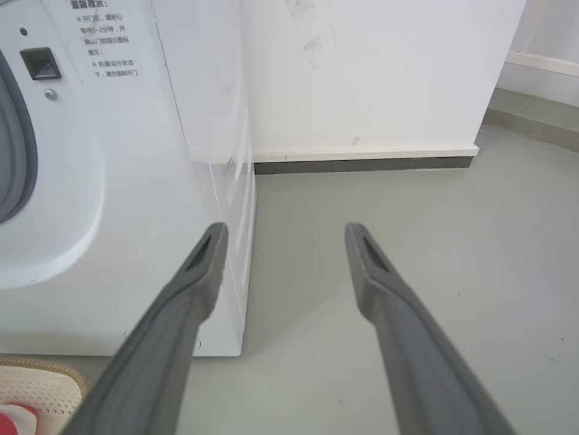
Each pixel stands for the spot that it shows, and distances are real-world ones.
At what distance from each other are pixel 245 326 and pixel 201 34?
47.8 centimetres

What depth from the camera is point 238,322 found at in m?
0.474

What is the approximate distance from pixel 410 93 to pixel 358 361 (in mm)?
670

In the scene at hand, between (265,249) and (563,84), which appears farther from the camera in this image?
(563,84)

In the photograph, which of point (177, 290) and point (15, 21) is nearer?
point (177, 290)

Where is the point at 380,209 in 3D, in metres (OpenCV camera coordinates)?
(0.245, -0.023, 0.812)

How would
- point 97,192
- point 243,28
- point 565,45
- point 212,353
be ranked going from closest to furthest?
1. point 97,192
2. point 212,353
3. point 243,28
4. point 565,45

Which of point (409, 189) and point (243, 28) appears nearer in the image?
point (243, 28)

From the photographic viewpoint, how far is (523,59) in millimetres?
1175

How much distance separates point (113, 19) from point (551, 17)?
5.001 ft

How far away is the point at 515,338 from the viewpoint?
1.744 feet

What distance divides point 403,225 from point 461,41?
1.534ft

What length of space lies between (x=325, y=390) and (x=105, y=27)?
52.9 cm

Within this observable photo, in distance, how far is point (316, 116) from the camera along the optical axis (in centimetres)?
82.7

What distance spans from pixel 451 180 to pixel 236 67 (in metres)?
0.699

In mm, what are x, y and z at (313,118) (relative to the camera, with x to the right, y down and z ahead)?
(68, -277, 832)

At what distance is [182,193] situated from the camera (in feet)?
0.874

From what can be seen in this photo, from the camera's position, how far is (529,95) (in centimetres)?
123.3

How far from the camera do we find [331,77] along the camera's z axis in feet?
2.495

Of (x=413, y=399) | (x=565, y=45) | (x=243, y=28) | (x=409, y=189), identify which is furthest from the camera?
(x=565, y=45)

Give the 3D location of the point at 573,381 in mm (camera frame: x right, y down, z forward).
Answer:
(459, 265, 467)

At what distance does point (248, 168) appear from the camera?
69.7 cm

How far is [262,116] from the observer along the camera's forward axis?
0.824 metres
